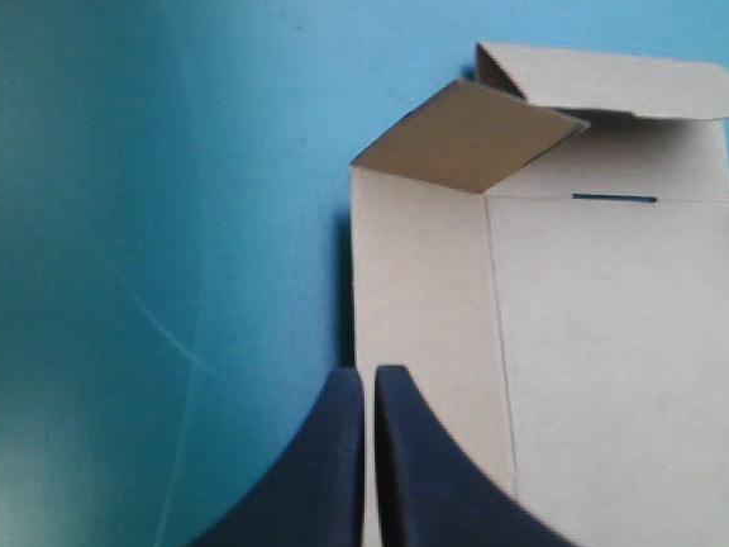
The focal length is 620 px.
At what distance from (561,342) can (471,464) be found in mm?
314

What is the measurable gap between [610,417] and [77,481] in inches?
11.49

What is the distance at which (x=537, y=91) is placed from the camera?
0.349 meters

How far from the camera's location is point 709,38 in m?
0.468

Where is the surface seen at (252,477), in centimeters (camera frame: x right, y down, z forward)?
(-5.8, 10.6, 33.1)

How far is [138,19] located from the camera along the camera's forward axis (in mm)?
388

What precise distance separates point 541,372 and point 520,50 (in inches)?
8.32

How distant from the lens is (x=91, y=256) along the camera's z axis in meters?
0.346

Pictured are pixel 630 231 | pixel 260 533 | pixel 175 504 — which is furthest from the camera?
pixel 630 231

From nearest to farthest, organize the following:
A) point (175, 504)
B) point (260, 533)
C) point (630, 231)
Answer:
1. point (260, 533)
2. point (175, 504)
3. point (630, 231)

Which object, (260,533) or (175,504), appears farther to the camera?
(175,504)

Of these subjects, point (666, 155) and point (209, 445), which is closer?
point (209, 445)

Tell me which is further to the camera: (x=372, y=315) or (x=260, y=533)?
(x=372, y=315)

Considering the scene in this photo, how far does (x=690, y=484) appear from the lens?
371mm

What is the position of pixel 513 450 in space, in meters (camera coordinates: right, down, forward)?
(0.084, 0.099, 0.359)

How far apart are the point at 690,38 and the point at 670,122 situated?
0.261 ft

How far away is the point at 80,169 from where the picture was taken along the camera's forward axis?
357 millimetres

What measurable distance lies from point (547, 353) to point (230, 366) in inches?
7.27

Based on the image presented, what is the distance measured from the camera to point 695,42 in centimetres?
46.5

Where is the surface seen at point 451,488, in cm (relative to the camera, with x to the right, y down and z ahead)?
(1.1, 2.6, 7.7)

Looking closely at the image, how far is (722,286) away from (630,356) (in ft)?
0.277

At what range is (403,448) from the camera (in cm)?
8.7

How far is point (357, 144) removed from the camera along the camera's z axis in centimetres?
39.1
